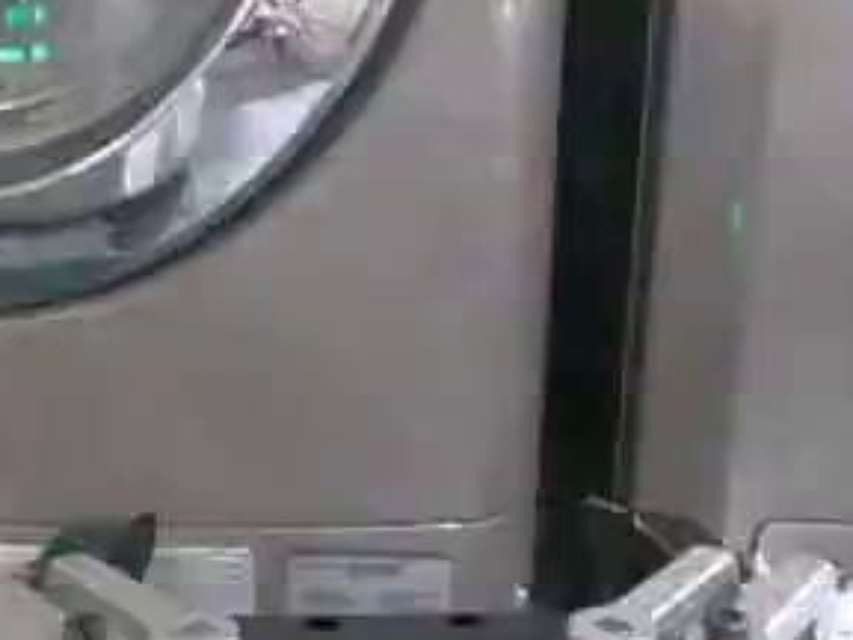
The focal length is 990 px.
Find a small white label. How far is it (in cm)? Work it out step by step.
Pixel: (336, 585)
Edge pixels: (288, 585), (451, 585)
Size in pixels = 451 - 288 = 163 px
True size ≈ 9.9 cm
Depth = focal length · true size / size in pixels = 990 · 9.9 / 163 = 60.1 cm
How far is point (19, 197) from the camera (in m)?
0.547
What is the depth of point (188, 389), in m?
0.574
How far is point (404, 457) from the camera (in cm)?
57.7
